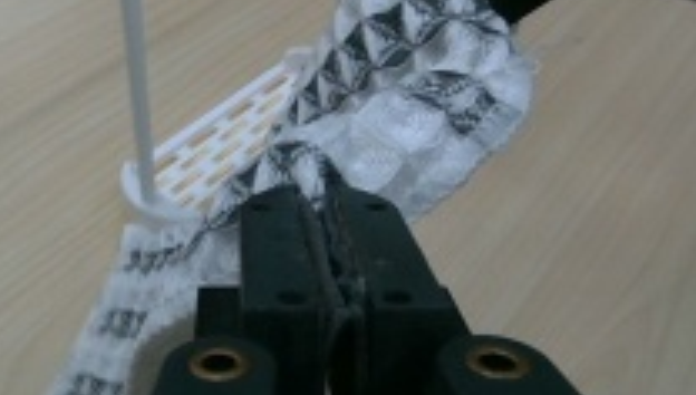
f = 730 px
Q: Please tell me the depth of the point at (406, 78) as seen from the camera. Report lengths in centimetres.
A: I'd say 15.8 cm.
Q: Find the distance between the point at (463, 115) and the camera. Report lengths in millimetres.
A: Roughly 155 mm from the viewpoint.
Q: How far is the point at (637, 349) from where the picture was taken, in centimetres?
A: About 34.7 cm.
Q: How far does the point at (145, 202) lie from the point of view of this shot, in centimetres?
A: It's 34.5 cm away.
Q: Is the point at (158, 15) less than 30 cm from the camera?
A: No.
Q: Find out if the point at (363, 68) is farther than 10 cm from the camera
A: Yes.
